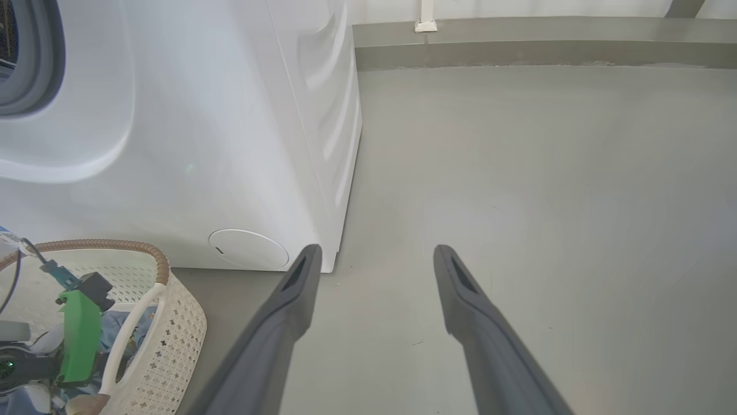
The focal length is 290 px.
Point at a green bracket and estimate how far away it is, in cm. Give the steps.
Pixel: (83, 316)
Endpoints: (79, 382), (80, 292)
Apparent size = √((80 - 79)² + (382 - 292)²) = 90 px
Actual size ≈ 8.0 cm
Depth = focal length × actual size / apparent size = 290 × 8.0 / 90 = 25.8 cm
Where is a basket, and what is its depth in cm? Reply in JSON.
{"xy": [149, 389], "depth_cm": 28.4}
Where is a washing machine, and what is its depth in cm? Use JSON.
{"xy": [180, 104], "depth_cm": 22.1}
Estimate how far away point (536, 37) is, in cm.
80.9
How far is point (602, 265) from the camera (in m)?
0.405
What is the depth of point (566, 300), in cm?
37.8
